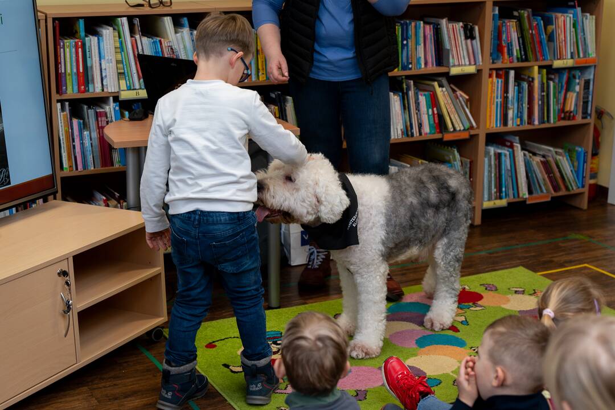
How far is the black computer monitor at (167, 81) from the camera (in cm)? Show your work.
Endpoints: (140, 70), (196, 70)
Real span ≈ 22.8 cm
Span in the image = 196 - 140 = 56 px
Focal length ≈ 710 px
Distance from the camera = focal length * real span / span in the image = 710 * 22.8 / 56 = 289.1 cm
